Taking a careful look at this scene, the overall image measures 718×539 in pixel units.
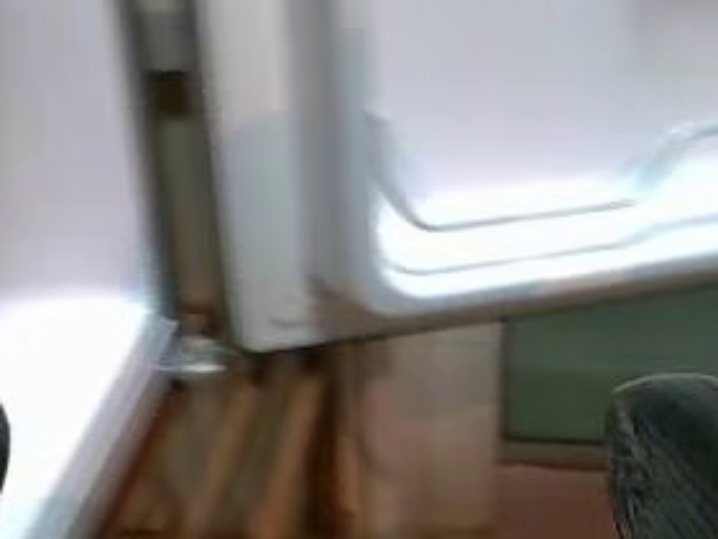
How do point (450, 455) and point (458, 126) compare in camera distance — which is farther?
point (450, 455)

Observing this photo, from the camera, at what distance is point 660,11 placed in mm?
471

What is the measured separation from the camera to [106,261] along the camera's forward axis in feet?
1.577

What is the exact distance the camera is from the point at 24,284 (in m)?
0.485

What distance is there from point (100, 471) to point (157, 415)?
0.240 feet

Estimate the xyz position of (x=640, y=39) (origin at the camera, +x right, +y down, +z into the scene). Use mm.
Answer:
(119, -99, 475)

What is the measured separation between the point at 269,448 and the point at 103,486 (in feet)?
0.285

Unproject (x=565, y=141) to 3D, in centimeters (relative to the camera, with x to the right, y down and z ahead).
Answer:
(9.1, -5.7, 48.5)

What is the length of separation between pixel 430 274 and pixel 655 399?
14.07 inches

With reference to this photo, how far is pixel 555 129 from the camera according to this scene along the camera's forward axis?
48.2 centimetres

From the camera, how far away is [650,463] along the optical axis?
9.7 cm

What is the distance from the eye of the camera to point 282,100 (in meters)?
0.449

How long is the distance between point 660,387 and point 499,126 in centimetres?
38.4

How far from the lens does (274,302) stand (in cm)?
48.9

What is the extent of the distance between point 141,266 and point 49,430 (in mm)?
104

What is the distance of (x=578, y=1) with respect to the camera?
0.463m

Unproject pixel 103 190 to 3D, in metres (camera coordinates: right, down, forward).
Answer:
(-0.117, -0.036, 0.467)

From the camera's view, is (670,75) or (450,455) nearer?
(670,75)

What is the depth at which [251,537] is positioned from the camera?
41.5 centimetres

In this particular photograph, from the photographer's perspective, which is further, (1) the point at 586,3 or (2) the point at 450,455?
(2) the point at 450,455
